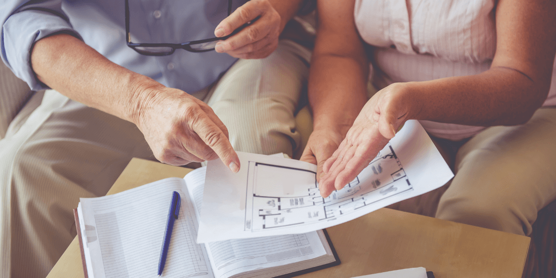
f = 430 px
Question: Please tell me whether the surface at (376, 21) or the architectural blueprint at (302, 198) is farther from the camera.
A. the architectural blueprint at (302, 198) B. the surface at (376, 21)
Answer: B. the surface at (376, 21)

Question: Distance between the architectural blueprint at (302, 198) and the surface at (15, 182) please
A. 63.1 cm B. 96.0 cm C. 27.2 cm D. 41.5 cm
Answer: D. 41.5 cm

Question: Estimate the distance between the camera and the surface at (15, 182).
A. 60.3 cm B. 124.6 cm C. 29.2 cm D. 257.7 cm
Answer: A. 60.3 cm

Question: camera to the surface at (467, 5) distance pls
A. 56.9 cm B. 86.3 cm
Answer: A. 56.9 cm

